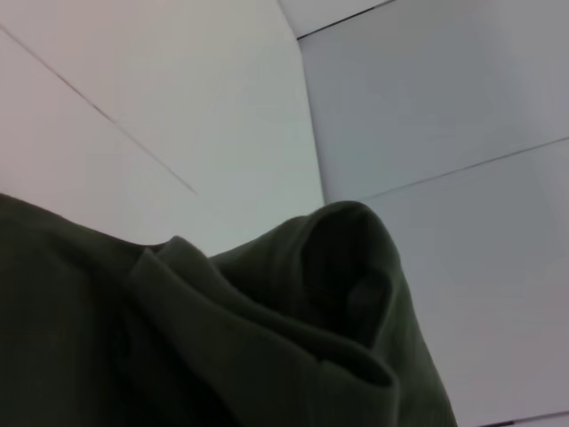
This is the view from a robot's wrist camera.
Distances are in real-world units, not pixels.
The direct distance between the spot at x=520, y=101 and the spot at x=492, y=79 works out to 5.9 cm.
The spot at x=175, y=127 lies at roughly 45.8 cm from the camera.
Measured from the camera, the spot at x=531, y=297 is 69.8 cm away.
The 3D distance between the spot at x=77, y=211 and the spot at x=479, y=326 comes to 56.9 cm.
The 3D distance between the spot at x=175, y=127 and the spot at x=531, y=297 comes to 50.6 cm.
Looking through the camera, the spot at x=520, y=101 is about 79.5 cm away.
